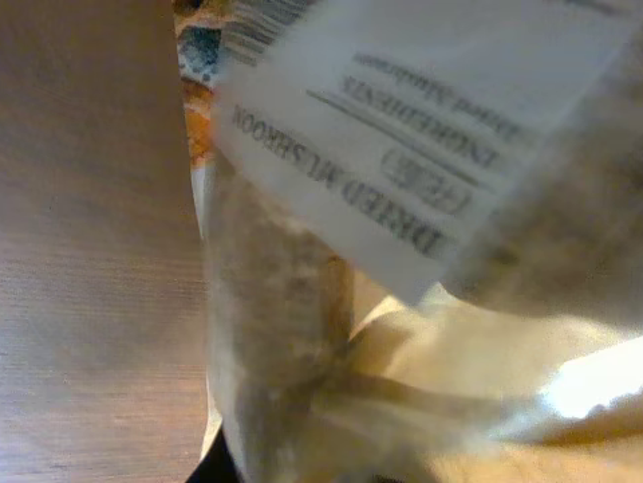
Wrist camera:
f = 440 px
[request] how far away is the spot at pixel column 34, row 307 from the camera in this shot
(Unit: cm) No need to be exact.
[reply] 13
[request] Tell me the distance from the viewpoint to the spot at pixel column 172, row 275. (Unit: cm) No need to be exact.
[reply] 14
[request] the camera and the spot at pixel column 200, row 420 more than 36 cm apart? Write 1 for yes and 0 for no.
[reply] 0
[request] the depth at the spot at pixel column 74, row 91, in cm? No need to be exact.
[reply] 11
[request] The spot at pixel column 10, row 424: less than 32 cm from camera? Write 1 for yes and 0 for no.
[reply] 1
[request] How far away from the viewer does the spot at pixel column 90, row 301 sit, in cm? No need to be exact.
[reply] 13
